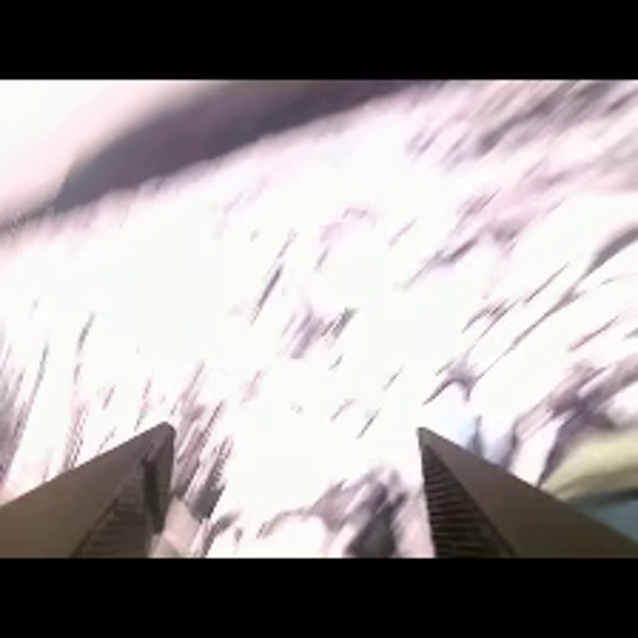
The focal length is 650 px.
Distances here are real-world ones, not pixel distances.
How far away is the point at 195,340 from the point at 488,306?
0.775ft

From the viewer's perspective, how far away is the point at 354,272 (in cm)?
53.1

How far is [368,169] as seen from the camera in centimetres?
55.1

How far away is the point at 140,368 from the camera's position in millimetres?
549

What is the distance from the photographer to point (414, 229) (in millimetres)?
530

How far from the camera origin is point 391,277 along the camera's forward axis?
523 millimetres

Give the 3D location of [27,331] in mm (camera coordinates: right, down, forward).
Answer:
(-222, -20, 580)

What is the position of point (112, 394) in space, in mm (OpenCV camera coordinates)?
(-138, 33, 546)

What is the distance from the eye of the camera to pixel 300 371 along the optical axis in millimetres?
520

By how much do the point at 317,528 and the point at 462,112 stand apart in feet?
1.174

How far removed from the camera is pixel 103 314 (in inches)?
22.36

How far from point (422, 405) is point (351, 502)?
0.091m

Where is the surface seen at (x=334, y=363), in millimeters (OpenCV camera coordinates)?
(45, 7, 516)

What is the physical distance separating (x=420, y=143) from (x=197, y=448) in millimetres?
311

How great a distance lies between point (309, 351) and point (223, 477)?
120 millimetres

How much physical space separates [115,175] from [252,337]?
207mm

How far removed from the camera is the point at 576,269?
49.4 cm

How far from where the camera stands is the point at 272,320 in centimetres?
53.5
